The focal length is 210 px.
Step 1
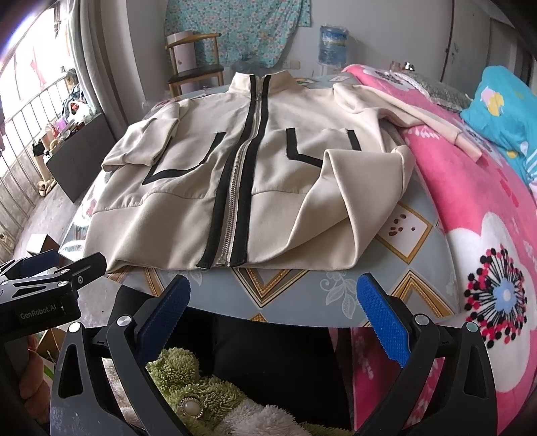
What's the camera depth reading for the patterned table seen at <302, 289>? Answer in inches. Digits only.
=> 6.6
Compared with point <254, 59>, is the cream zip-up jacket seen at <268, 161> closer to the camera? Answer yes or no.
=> Yes
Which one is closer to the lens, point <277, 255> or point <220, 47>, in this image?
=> point <277, 255>
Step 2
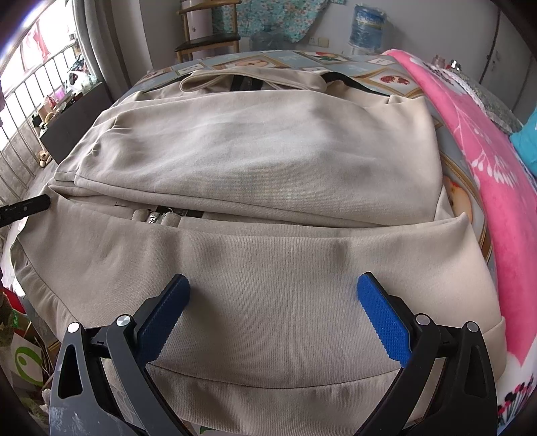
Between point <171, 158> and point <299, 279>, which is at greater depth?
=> point <171, 158>
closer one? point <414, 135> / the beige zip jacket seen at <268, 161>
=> beige zip jacket seen at <268, 161>
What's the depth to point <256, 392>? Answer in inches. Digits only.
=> 3.0
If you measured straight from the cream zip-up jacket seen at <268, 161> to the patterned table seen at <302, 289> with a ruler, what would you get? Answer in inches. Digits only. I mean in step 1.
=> 6.6
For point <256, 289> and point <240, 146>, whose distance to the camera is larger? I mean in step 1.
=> point <240, 146>
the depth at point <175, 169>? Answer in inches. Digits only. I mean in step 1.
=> 10.0
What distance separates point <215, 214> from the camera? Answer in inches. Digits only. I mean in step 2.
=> 5.4
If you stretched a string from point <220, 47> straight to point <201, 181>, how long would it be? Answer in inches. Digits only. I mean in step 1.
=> 76.6
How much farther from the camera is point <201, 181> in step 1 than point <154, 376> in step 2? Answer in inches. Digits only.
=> 6.2
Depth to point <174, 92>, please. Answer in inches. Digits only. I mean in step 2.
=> 10.1
